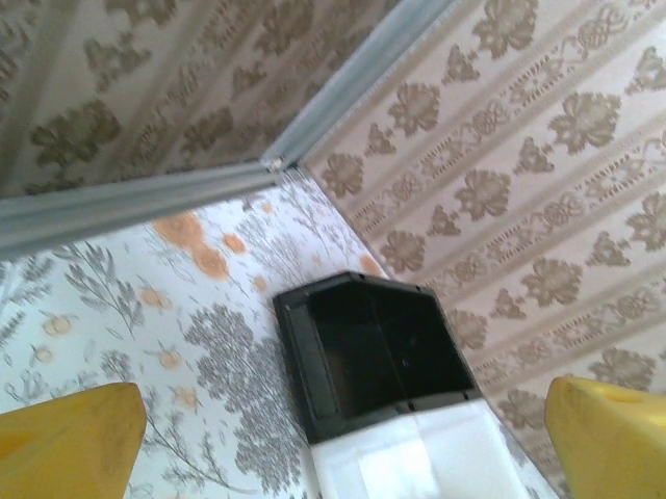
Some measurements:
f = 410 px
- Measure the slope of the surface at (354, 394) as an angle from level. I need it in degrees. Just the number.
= 1
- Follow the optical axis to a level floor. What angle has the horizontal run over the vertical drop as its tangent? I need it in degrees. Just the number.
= 59
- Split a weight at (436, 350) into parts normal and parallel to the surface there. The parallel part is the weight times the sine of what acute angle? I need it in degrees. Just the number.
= 87
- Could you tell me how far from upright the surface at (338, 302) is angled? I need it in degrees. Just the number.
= 0
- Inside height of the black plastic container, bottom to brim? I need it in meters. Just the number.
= 0.078
